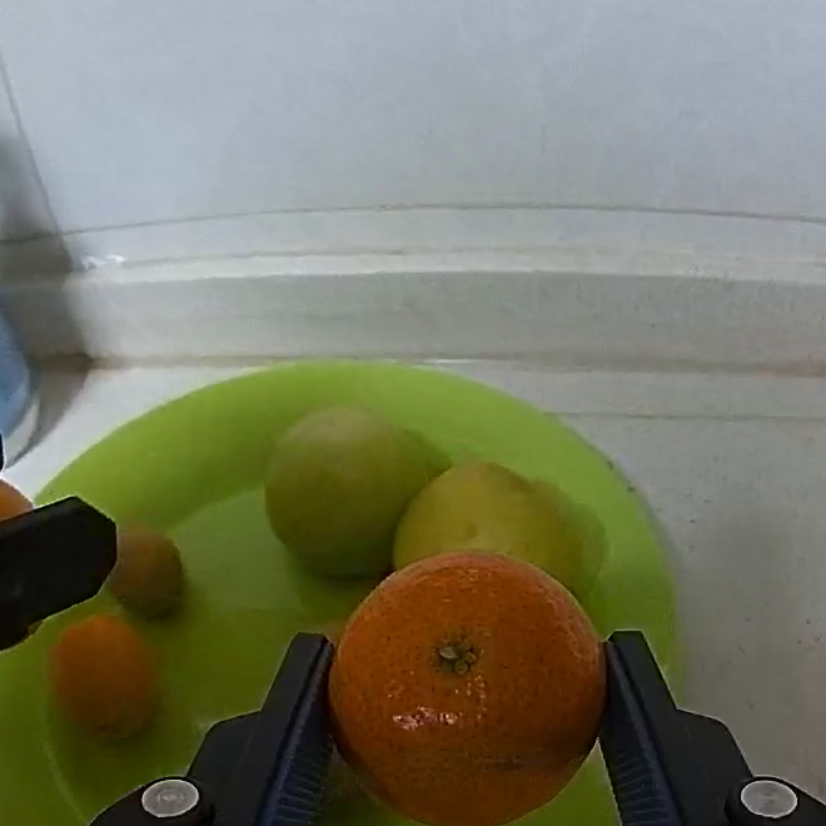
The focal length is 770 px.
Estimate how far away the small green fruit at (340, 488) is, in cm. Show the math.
Real size ≈ 4.9 cm
Endpoints: (300, 561), (382, 416)
Apparent size = √((382 − 300)² + (561 − 416)²) = 167 px
Depth = focal length × real size / apparent size = 770 × 4.9 / 167 = 22.6 cm
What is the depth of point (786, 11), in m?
0.214
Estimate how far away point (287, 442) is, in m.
0.227
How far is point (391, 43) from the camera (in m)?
0.240
